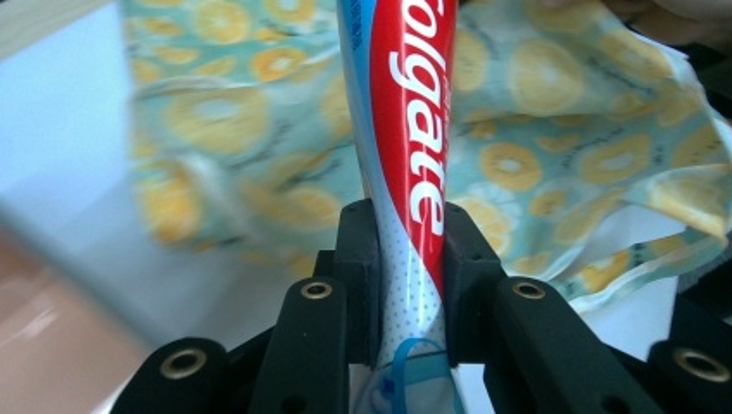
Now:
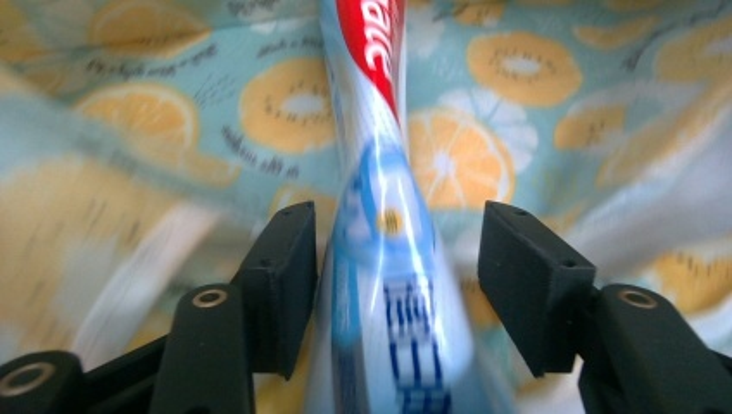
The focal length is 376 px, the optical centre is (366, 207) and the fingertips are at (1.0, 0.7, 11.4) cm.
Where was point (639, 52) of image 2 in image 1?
[570, 158]
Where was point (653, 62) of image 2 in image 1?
[577, 167]
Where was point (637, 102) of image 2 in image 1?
[570, 191]
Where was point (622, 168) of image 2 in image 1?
[564, 228]
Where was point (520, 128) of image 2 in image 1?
[511, 204]
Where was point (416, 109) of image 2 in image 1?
[456, 196]
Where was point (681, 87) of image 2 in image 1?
[590, 185]
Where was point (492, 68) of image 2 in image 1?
[493, 167]
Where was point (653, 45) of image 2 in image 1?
[577, 155]
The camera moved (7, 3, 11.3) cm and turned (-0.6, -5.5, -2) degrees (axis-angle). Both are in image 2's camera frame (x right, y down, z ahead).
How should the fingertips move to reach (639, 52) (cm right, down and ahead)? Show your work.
In image 1: (570, 158)
Lens distortion: small
With the camera's turn undone = (570, 158) rotated by (0.6, 5.5, 2) degrees = (622, 159)
Parallax in y = 159 - 52 = 107 px
Pixels from centre = 159 - 207 = -48 px
Depth = (focal length · move down - pixels from centre · move ahead) / parallax = (376 · 3 - (-48) · 11.3) / 107 = (1128 - (-542.4)) / 107 = 1670.4 / 107 = 15.6 cm
Right of the camera ≈ 11.5 cm
Down from the camera ≈ -6.5 cm
From the fingertips = (right, down, depth) - fingertips = (11.5, -6.5, 15.6) - (1.0, 0.7, 11.4) = (10.5, -7.2, 4.2) cm
Between the fingers? no
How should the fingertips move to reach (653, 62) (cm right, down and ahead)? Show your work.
In image 1: (577, 167)
Lens distortion: small
With the camera's turn undone = (577, 167) rotated by (0.6, 5.5, 2) degrees = (629, 169)
Parallax in y = 169 - 62 = 107 px
Pixels from centre = 169 - 207 = -38 px
Depth = (focal length · move down - pixels from centre · move ahead) / parallax = (376 · 3 - (-38) · 11.3) / 107 = (1128 - (-429.4)) / 107 = 1557.4 / 107 = 14.6 cm
Right of the camera ≈ 11.3 cm
Down from the camera ≈ -5.7 cm
From the fingertips = (right, down, depth) - fingertips = (11.3, -5.7, 14.6) - (1.0, 0.7, 11.4) = (10.3, -6.4, 3.2) cm
Between the fingers? no
